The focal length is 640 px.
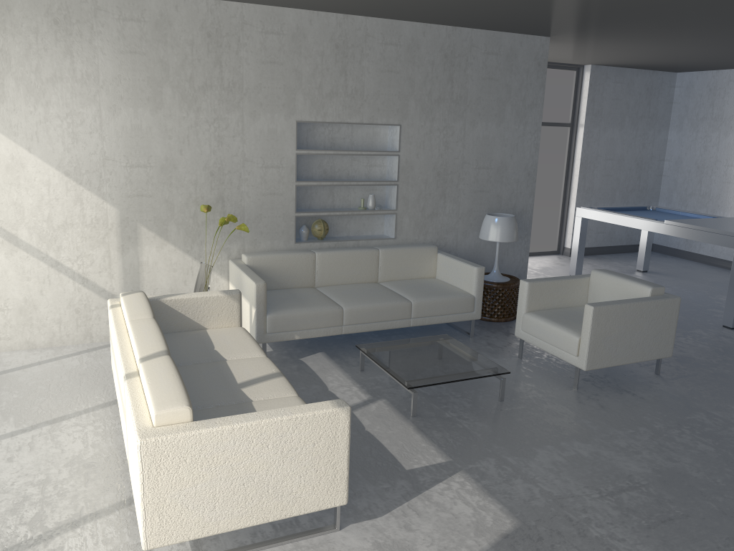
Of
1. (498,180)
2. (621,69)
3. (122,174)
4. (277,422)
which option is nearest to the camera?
(277,422)

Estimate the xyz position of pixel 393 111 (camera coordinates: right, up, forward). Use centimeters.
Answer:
(23, 138, 535)

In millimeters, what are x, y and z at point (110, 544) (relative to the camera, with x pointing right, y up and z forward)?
(-1028, -1077, 2543)

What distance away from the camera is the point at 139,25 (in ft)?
14.5

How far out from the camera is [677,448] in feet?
11.5

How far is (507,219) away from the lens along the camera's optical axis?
551 centimetres

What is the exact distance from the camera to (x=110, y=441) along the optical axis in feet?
11.0

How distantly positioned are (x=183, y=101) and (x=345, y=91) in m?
1.29

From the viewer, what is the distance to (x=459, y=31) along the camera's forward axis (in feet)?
17.8

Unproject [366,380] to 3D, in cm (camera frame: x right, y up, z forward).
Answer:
(0, -70, 426)

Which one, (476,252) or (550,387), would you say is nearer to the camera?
(550,387)

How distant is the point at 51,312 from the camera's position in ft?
15.1

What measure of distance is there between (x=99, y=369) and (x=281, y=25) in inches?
111

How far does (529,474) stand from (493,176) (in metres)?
3.36

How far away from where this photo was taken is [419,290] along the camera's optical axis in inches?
202

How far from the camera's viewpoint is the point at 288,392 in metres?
3.15

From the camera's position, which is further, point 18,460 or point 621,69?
point 621,69

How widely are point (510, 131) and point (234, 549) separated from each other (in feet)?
14.9

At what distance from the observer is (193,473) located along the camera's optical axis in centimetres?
229

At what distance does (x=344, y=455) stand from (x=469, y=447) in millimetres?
1107

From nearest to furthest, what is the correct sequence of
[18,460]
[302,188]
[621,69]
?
[18,460] < [302,188] < [621,69]

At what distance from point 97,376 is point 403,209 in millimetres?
2821

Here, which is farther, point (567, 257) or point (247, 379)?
point (567, 257)
